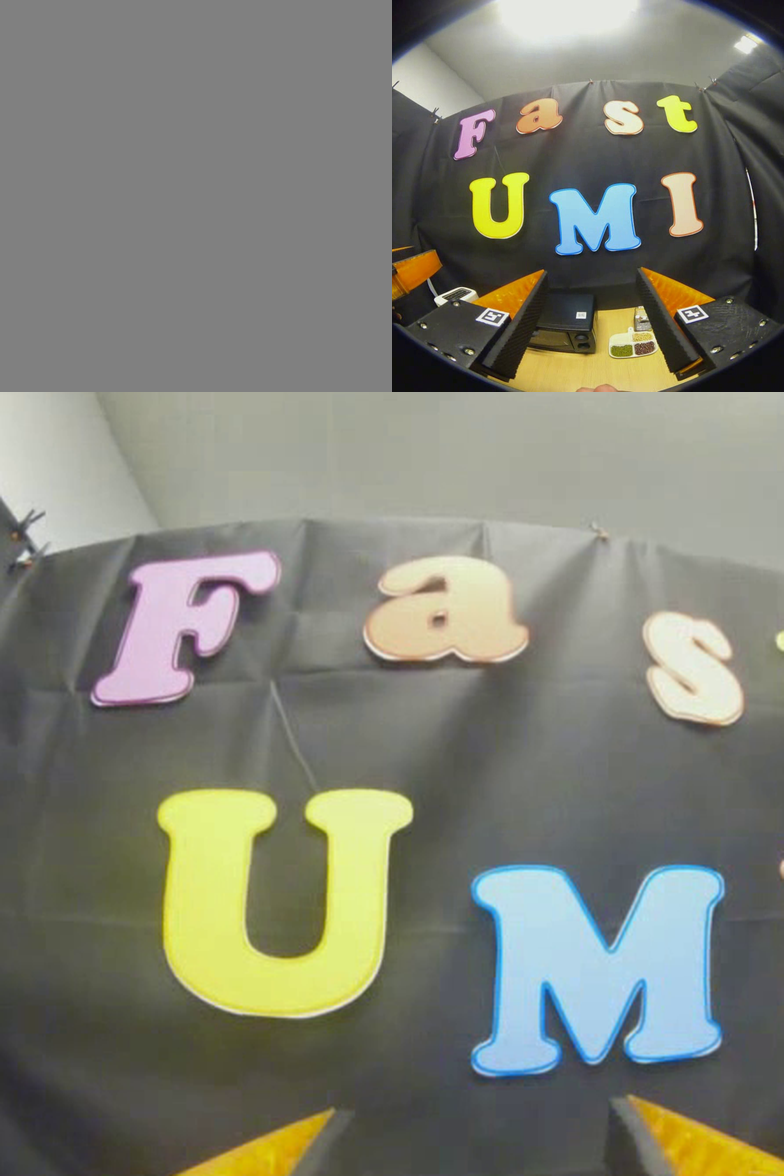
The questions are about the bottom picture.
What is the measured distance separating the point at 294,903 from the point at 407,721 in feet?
1.09

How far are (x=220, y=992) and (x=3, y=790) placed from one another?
54.5cm

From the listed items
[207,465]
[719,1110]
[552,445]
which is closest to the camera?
[719,1110]

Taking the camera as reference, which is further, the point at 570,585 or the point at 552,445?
the point at 552,445

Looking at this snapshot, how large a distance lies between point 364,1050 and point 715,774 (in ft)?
2.28

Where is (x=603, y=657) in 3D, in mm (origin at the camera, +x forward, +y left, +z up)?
(859, -338, 247)

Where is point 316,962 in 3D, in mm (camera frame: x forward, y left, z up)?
(682, 100, -255)

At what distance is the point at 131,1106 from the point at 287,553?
106.4cm

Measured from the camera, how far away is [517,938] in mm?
686

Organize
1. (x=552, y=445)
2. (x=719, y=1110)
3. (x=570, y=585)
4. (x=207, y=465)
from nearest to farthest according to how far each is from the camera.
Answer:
(x=719, y=1110), (x=570, y=585), (x=552, y=445), (x=207, y=465)

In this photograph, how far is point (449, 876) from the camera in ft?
2.39

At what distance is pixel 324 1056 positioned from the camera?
639mm

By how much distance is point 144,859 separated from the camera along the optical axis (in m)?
0.75

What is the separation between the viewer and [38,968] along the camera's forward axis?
68.0 cm

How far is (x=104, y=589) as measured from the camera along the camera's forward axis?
3.103 ft

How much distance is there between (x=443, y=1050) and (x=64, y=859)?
0.64m

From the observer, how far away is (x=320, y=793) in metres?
0.78

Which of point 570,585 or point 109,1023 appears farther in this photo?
point 570,585

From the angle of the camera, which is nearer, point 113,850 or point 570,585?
point 113,850

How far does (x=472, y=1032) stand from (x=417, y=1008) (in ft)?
0.26

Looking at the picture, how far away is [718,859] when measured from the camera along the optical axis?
28.29 inches

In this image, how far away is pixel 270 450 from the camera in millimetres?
1834

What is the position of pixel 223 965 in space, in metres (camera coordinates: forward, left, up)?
(0.683, 0.228, -0.263)
